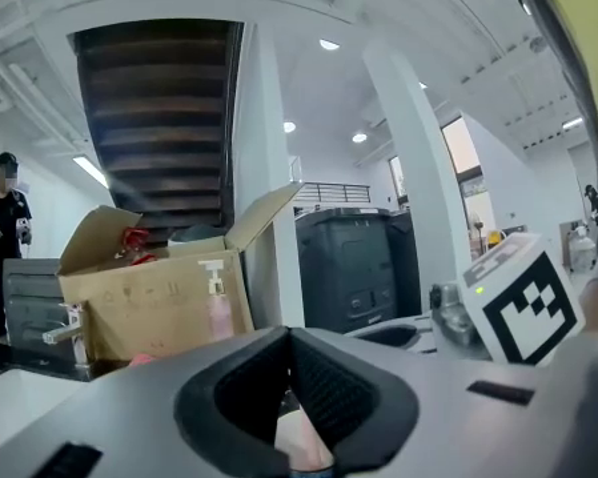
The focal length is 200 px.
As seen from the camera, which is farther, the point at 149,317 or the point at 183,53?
the point at 183,53

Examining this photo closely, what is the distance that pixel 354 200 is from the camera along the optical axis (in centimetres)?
715.1

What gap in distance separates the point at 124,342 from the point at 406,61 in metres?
2.15

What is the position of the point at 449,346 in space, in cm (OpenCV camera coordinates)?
(9.7, 6.9, 10.6)

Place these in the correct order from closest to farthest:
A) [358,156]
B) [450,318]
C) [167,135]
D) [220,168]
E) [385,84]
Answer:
[450,318] < [385,84] < [167,135] < [220,168] < [358,156]

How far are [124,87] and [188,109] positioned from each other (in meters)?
0.59

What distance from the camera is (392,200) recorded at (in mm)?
7903

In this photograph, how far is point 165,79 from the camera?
3.626ft

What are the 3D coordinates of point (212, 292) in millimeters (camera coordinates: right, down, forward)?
(-175, 111, 381)

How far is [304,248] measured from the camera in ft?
3.54

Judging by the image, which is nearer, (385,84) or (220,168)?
(385,84)

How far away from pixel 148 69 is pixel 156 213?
1.57m

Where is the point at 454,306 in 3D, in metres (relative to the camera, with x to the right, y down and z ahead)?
(0.118, 0.052, 0.129)

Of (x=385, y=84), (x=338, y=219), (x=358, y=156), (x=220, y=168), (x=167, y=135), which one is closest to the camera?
(x=338, y=219)

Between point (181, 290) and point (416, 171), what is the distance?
1283mm

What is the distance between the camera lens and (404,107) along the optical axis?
1058 mm

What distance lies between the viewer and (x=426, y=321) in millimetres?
160

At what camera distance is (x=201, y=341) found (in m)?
0.45

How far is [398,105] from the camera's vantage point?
109.3cm

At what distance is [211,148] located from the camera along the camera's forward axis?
175.7 centimetres

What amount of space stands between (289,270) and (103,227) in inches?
27.02

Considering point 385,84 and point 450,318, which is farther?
point 385,84

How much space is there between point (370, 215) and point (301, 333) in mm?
1042
